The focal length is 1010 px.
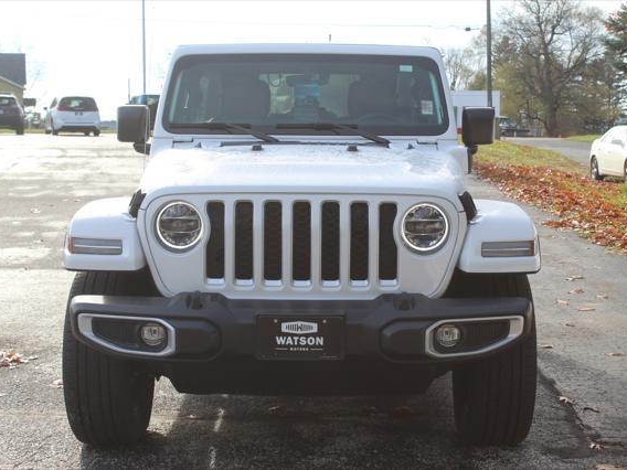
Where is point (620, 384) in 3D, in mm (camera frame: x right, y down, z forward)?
(1799, 875, 5918)

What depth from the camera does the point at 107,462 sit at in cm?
452

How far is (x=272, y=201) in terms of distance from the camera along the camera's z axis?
4.17 metres

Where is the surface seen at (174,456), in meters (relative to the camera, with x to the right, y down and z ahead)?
(-0.63, 1.01, 4.62)

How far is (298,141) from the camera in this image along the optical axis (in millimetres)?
5403

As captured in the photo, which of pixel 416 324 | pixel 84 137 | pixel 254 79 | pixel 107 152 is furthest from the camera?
pixel 84 137

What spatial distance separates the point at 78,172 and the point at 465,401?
17.4 metres

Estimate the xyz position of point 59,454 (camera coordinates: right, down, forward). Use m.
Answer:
(-1.16, 1.00, 4.65)

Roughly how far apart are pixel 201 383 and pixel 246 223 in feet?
2.88

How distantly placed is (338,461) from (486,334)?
947 mm

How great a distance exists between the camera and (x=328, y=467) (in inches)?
176

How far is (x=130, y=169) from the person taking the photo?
71.9ft

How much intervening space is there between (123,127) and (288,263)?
2.16 m

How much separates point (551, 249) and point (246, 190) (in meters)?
8.03

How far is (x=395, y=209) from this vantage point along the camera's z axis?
4193mm

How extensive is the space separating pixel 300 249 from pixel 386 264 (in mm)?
366

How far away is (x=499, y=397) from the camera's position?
14.7 ft

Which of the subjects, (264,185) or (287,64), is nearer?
(264,185)

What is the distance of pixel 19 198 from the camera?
1651 centimetres

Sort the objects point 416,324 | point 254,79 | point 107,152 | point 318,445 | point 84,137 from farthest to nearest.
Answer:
1. point 84,137
2. point 107,152
3. point 254,79
4. point 318,445
5. point 416,324

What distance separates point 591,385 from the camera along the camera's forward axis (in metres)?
5.88

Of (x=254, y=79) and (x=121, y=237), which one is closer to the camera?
(x=121, y=237)

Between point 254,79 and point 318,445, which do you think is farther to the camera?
point 254,79
